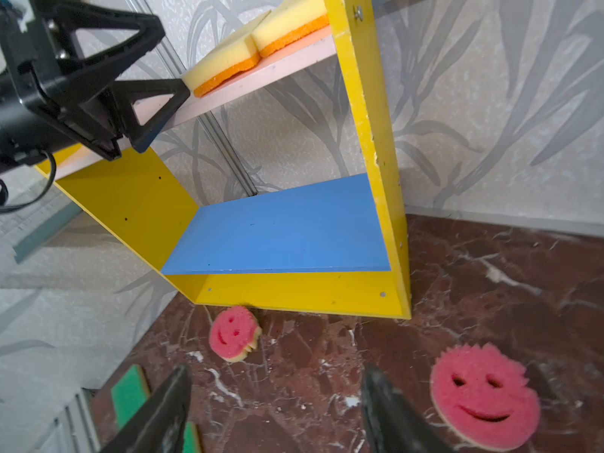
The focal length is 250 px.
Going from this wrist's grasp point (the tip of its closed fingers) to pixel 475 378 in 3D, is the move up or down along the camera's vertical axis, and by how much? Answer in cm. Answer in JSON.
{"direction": "down", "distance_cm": 12.3}

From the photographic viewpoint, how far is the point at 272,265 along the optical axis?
433 mm

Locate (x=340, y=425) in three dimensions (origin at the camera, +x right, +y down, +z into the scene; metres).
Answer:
(0.054, 0.272, 0.380)

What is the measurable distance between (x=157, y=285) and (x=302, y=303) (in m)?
0.48

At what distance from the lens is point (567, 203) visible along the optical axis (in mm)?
460

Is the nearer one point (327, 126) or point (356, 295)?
point (356, 295)

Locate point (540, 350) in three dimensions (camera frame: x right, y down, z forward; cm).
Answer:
(30.3, 15.0, 36.6)

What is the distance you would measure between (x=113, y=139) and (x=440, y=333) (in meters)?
0.49

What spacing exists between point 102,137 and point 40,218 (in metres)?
0.50

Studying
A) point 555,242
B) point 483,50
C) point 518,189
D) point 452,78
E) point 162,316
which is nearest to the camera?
point 483,50

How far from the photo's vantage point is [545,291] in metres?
0.41

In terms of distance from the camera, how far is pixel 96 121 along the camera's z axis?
18.1 cm

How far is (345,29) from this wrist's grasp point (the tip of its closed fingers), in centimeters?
20.0

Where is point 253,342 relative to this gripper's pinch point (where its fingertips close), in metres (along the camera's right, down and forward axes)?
(-0.087, 0.167, 0.406)

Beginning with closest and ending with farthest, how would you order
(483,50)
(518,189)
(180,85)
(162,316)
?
(180,85)
(483,50)
(518,189)
(162,316)

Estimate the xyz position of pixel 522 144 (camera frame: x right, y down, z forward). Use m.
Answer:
(0.334, -0.119, 0.436)

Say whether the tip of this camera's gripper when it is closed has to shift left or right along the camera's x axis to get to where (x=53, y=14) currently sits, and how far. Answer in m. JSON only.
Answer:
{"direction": "left", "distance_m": 0.149}

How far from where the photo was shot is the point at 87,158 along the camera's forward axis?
327 mm

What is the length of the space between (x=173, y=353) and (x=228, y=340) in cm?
18.6

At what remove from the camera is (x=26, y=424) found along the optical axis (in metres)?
0.53

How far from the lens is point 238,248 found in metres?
0.50

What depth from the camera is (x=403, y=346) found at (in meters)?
0.42

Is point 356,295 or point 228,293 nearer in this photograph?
point 356,295

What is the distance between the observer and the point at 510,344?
1.245 ft

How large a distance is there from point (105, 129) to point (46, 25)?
0.07 m

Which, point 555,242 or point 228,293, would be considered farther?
point 228,293

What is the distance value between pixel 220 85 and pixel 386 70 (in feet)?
1.08
